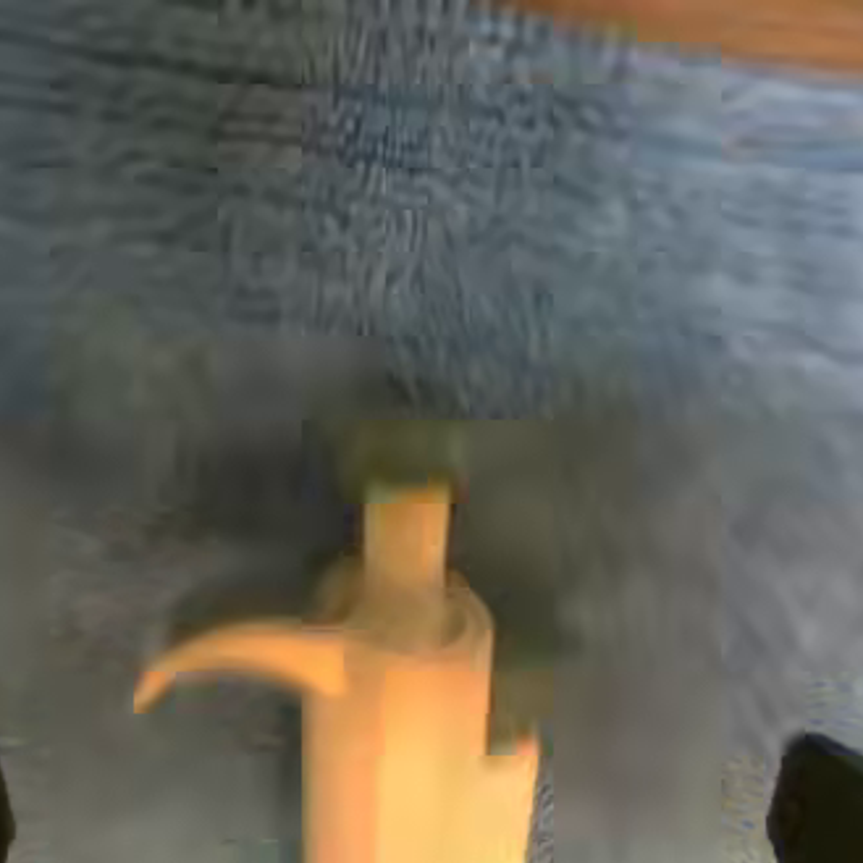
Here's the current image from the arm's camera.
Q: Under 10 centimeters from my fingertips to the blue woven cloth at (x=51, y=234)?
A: Yes
